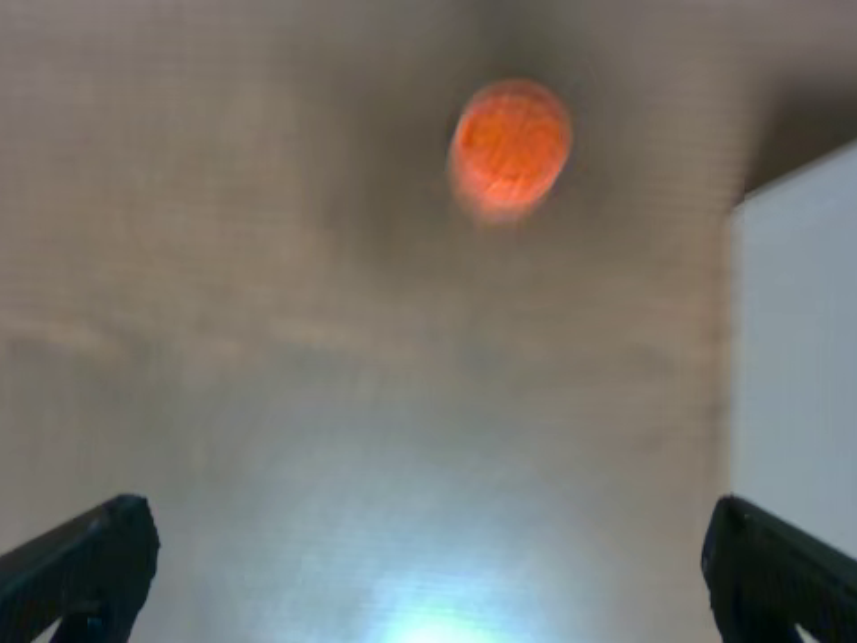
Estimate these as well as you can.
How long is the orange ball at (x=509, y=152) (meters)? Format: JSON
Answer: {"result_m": 0.075}
